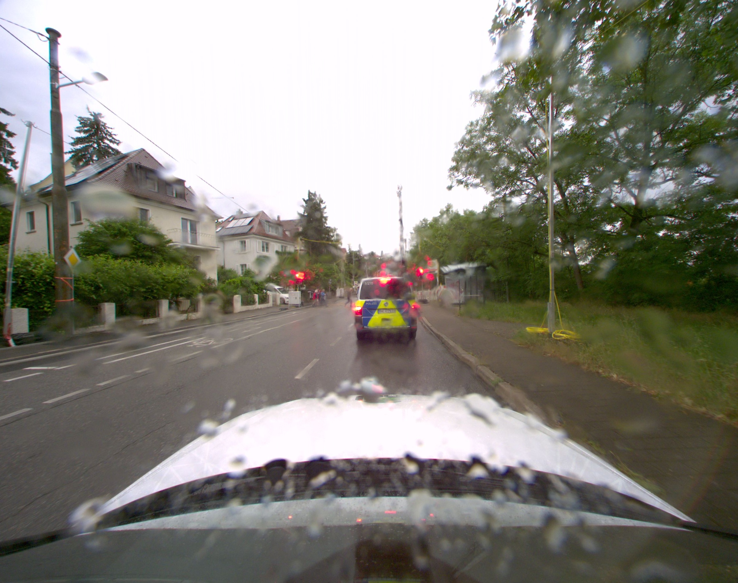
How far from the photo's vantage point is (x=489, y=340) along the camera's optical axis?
7.28 m

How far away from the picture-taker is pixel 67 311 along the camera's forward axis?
869cm

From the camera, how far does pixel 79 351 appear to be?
23.3ft

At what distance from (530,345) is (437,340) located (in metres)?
2.67

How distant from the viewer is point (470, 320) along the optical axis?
11.8 metres

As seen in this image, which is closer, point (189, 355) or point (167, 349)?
point (189, 355)

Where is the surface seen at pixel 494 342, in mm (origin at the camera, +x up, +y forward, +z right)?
(-1302, 6929, 3033)

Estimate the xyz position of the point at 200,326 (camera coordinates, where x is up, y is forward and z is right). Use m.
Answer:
(-1.54, 11.96, -7.54)

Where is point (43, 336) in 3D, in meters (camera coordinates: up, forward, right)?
(-1.30, 7.79, -9.31)

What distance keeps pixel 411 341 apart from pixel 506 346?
2.63m

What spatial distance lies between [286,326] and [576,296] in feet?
47.3

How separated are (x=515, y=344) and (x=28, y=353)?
1189cm

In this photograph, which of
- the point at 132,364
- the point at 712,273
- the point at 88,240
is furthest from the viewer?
the point at 88,240

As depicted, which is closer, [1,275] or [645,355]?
[645,355]

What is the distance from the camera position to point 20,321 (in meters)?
7.84

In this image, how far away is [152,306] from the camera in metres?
12.7

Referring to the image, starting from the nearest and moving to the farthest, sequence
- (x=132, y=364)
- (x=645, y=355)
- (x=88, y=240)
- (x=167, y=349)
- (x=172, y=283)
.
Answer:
(x=645, y=355), (x=132, y=364), (x=167, y=349), (x=172, y=283), (x=88, y=240)

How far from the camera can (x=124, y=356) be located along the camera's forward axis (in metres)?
6.61

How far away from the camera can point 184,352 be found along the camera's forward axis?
22.6 ft

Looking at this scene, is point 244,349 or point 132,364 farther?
point 244,349

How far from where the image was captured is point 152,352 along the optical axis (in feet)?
22.7

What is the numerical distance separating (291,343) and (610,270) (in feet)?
42.8

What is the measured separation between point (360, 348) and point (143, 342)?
6.76m
